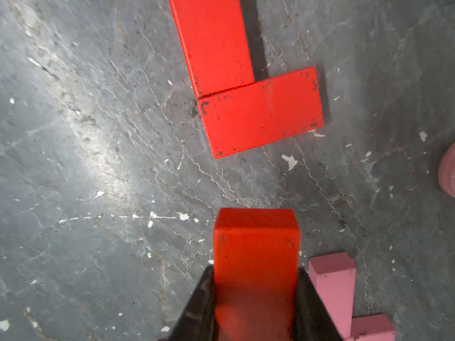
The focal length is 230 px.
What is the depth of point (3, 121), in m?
0.113
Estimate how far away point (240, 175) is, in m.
0.140
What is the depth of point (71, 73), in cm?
11.2
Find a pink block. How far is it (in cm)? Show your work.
Position in the image: (373, 331)
Opposite edges: (351, 332), (395, 332)
Span in pixels = 395 - 351 = 44 px
Real span ≈ 3.6 cm
Distance from the camera = focal length · real span / span in pixels = 230 · 3.6 / 44 = 18.8 cm
